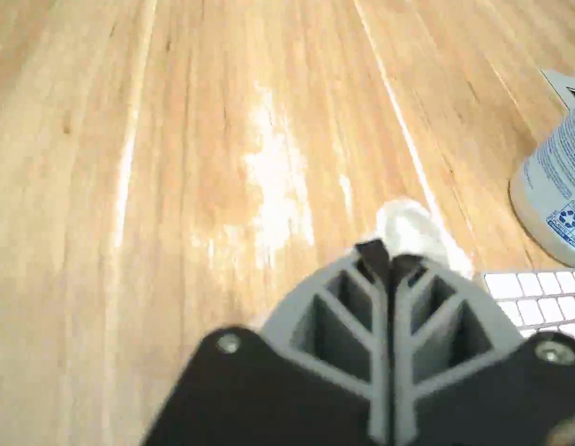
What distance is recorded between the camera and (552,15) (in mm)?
709

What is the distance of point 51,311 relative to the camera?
0.690 ft

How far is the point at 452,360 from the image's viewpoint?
0.318 ft

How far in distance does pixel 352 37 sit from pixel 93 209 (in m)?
0.284

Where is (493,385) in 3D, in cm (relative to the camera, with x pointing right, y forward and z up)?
(3.1, 7.0, -2.6)

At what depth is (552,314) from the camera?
277mm

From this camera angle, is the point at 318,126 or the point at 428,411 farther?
the point at 318,126

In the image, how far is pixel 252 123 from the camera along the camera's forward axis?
1.011ft

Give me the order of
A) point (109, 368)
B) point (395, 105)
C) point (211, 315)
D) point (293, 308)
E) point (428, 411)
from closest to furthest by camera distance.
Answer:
point (428, 411) < point (293, 308) < point (109, 368) < point (211, 315) < point (395, 105)

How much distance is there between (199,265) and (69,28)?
193 mm

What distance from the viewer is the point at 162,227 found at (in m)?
0.248

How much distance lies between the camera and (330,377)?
7.6 cm

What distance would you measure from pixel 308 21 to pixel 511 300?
0.296 meters

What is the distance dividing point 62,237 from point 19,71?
11.8 cm

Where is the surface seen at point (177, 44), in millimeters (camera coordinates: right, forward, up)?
(-83, 330, 126)

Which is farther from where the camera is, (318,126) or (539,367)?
(318,126)

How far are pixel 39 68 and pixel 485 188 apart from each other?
0.322 meters

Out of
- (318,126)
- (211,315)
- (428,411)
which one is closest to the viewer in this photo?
(428,411)

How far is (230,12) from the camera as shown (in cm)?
37.4

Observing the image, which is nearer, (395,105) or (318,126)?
(318,126)

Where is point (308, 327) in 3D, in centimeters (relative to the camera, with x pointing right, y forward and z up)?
(0.4, 9.7, -2.1)

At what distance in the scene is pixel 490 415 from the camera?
65 millimetres

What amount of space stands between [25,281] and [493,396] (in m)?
0.206
